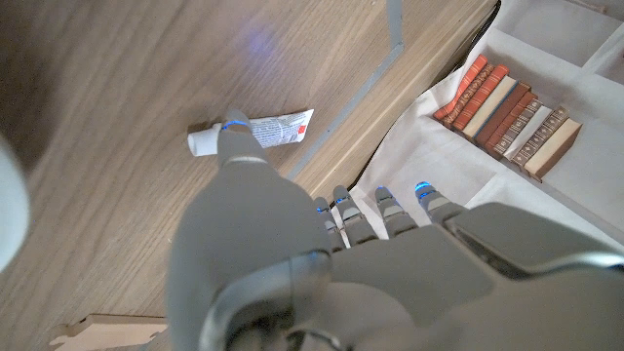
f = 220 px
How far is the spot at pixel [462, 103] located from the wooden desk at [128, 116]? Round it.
The distance is about 51 cm.
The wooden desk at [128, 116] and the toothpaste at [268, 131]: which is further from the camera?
The toothpaste.
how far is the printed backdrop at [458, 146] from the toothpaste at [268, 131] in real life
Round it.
I get 35 cm.
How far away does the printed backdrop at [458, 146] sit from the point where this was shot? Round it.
Depth: 38 cm.
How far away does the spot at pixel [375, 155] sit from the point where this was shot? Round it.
Roughly 46 cm.
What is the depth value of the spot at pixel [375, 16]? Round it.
Looks like 21 cm.
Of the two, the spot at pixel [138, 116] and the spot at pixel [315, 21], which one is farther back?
the spot at pixel [315, 21]
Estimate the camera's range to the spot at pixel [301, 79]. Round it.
Its depth is about 20 cm.
